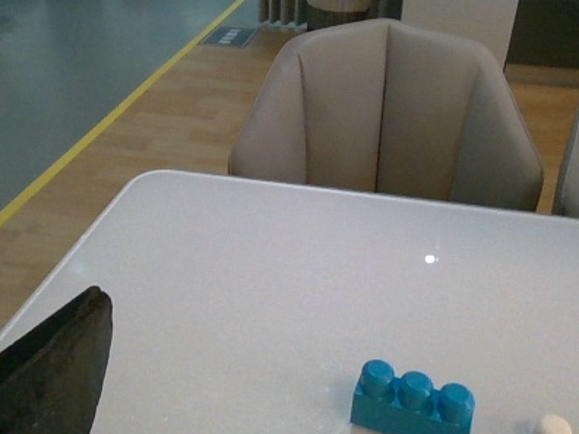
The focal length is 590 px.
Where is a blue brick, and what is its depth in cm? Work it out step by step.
Location: (427, 415)
Edges: (355, 387), (469, 425)
Apparent span = √((469 - 355)² + (425 - 387)²) = 120 px
True span ≈ 9.1 cm
Distance from the camera = focal length · true span / apparent span = 590 · 9.1 / 120 = 44.7 cm
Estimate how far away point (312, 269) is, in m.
0.679
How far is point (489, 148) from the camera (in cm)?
82.4
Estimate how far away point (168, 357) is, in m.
0.553
